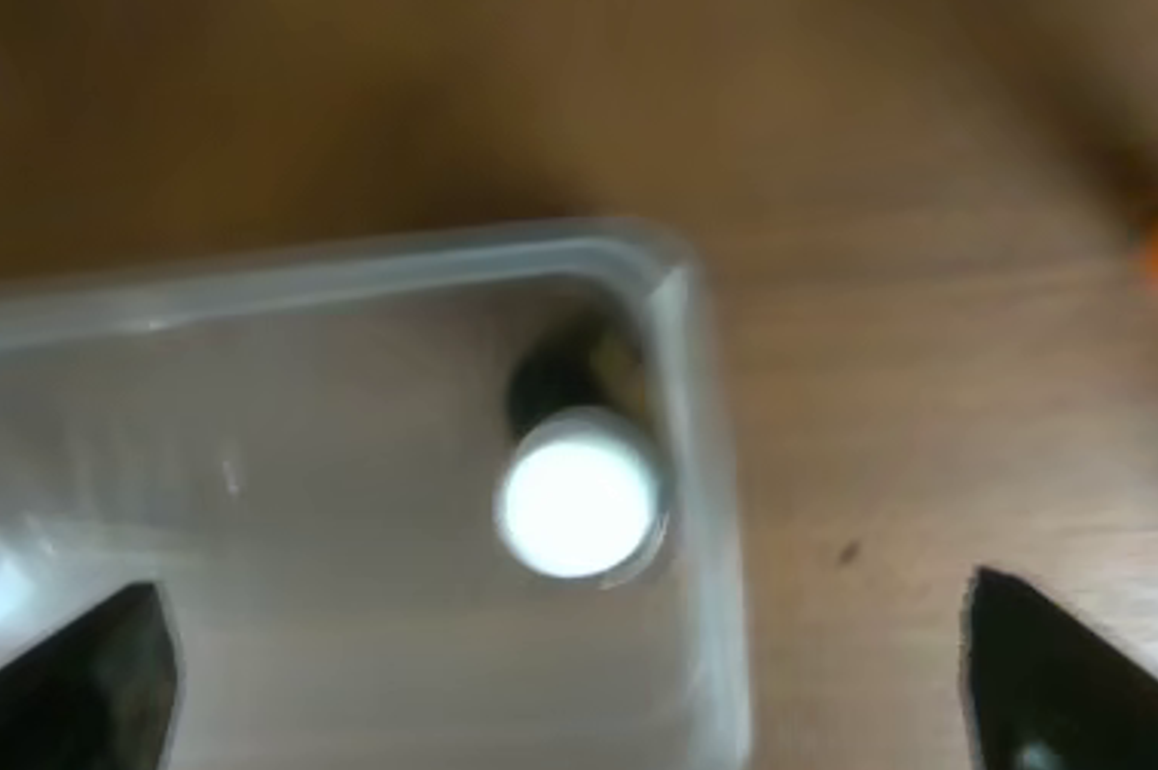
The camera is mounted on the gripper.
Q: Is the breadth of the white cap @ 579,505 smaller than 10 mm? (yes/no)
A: No
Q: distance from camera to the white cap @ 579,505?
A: 201 mm
